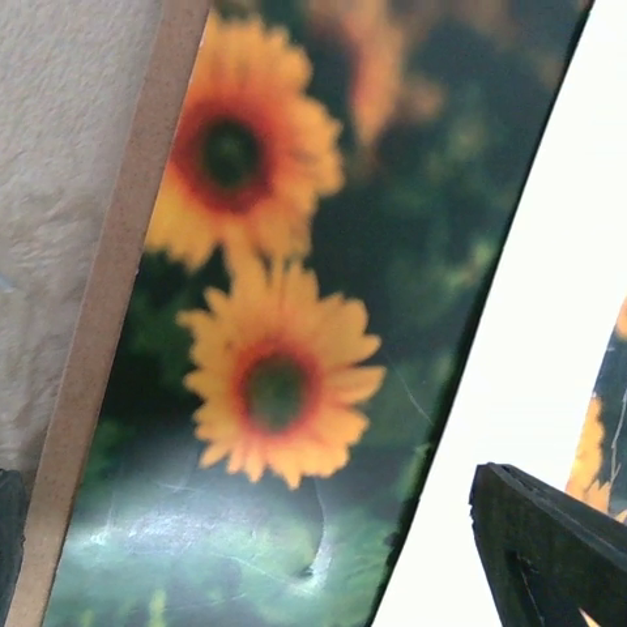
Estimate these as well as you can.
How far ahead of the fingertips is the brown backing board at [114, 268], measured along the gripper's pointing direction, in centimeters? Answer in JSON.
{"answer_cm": 2.0}
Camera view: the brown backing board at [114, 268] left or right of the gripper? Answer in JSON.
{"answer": "left"}
